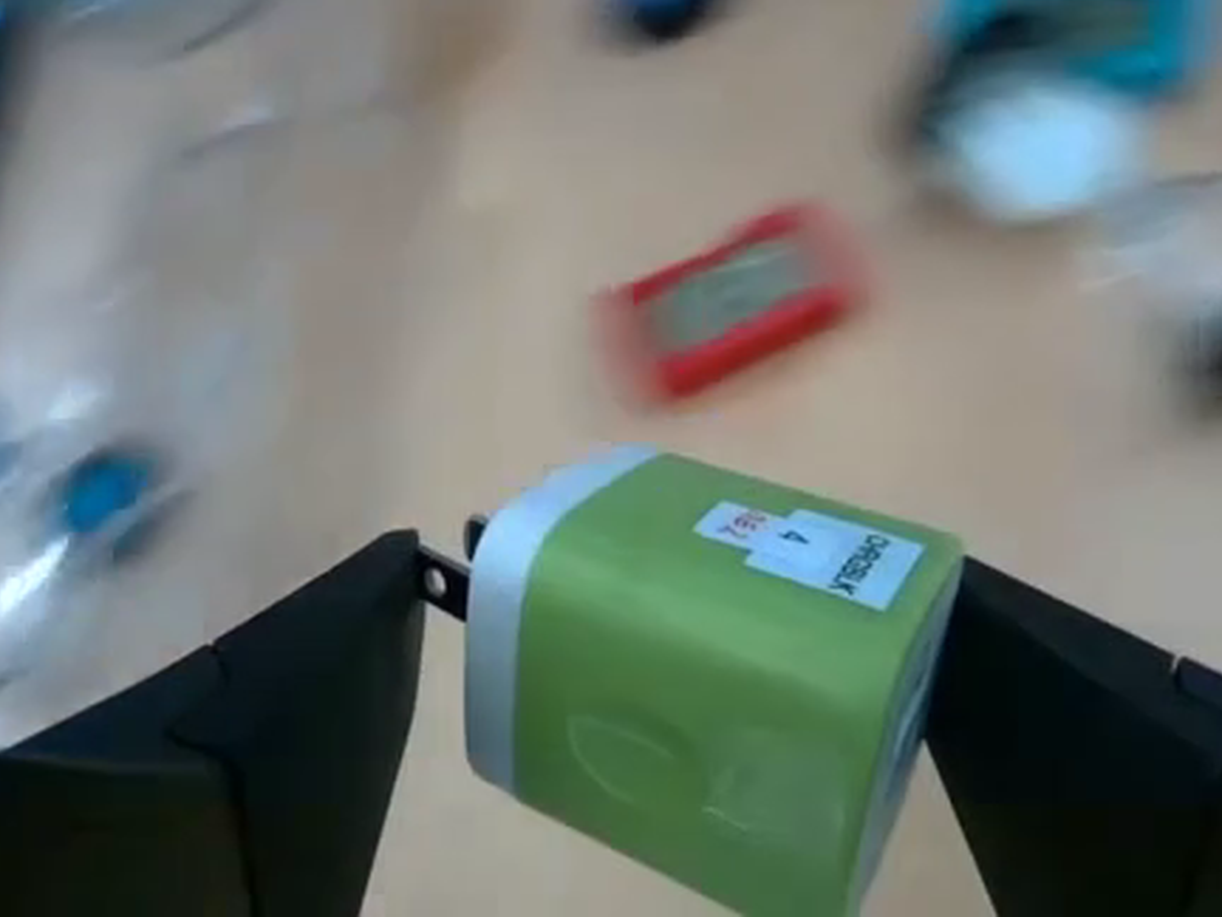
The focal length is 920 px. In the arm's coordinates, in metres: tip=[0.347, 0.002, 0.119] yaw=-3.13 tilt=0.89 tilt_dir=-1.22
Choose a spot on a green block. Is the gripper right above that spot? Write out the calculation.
Green block: pixel (705, 677)
Where the gripper would land: (658, 577)
Offset right in the image: about 0.012 m
Offset up in the image: about -0.018 m
Image right, in the arm's axes = (cos(yaw), sin(yaw)) = (cos(-3.13), sin(-3.13)) = (-1.000, -0.012)
Image up, in the arm's axes = (-sin(yaw), cos(yaw)) = (0.012, -1.000)
Move = offset right * image right + offset up * image up = 0.012 * (-1.000, -0.012) + (-0.018) * (0.012, -1.000) = (-0.012, 0.018) m
New position = tip + move = (0.347, 0.002) + (-0.012, 0.018) = (0.335, 0.020) m
Distance to move = sqrt((-0.012)^2 + 0.018^2) = 0.022 m
Lined up (within 0.02 m)? 0.022 >= 0.02, so no
